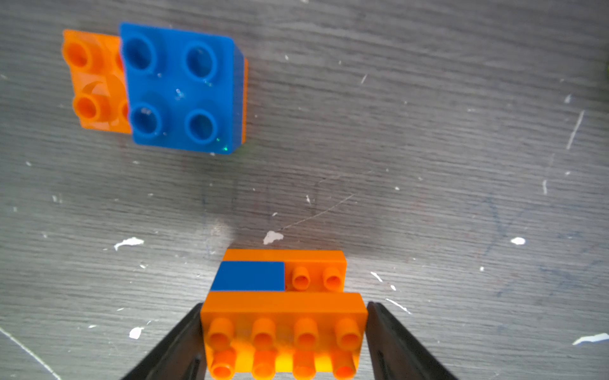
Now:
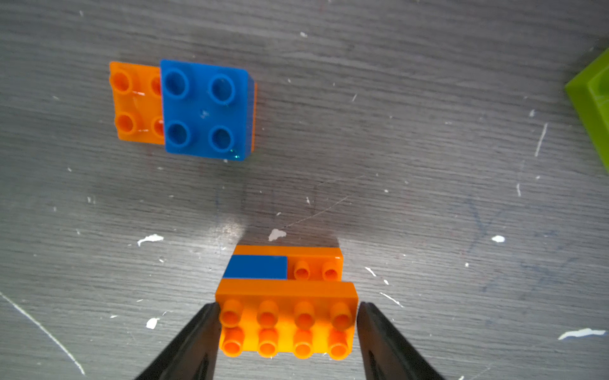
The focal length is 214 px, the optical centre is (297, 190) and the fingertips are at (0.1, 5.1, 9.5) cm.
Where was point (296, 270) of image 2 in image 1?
[295, 277]
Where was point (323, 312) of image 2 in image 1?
[327, 330]
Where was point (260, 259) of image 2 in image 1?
[254, 266]
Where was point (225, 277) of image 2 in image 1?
[214, 290]
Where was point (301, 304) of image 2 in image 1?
[301, 321]
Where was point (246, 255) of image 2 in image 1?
[238, 261]
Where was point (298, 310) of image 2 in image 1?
[298, 329]
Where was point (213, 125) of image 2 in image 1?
[191, 109]
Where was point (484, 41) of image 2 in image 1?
[520, 10]
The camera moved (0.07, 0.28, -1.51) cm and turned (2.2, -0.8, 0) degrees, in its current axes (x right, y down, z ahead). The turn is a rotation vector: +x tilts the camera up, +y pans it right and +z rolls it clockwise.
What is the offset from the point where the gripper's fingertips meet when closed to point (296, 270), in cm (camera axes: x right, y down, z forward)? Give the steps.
Same point in image 1: (295, 277)
Lens distortion: small
With the camera's turn undone = (295, 277) rotated by (-2.2, 0.8, 0) degrees = (298, 287)
Parallax in y = 287 − 270 = 17 px
Pixels from centre = 287 − 190 = 97 px
Depth = (focal length × move down − pixels from centre × move ahead) ÷ parallax = (214 × 0.28 − 97 × (-1.51)) ÷ 17 = (59.92 − (-146.47)) ÷ 17 = 206.39 ÷ 17 = 12.1 cm
Right of the camera ≈ 0.0 cm
Down from the camera ≈ 4.2 cm
Offset = (right, down, depth) − fingertips = (0.0, 4.2, 12.1) − (0.1, 5.1, 9.5) = (-0.1, -0.9, 2.6) cm
If I closed now, would that point be between the fingertips? no
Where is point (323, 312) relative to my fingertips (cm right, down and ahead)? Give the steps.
Same point in image 1: (327, 330)
Lens distortion: small
With the camera's turn undone = (327, 330) rotated by (-2.2, 0.8, 0) degrees = (331, 342)
Parallax in y = 342 − 312 = 30 px
Pixels from centre = 342 − 190 = 152 px
Depth = (focal length × move down − pixels from centre × move ahead) ÷ parallax = (214 × 0.28 − 152 × (-1.51)) ÷ 30 = (59.92 − (-229.52)) ÷ 30 = 289.44 ÷ 30 = 9.6 cm
Right of the camera ≈ 1.2 cm
Down from the camera ≈ 5.1 cm
Offset = (right, down, depth) − fingertips = (1.2, 5.1, 9.6) − (0.1, 5.1, 9.5) = (1.1, 0.0, 0.1) cm
If I closed now, would that point be between the fingertips? yes
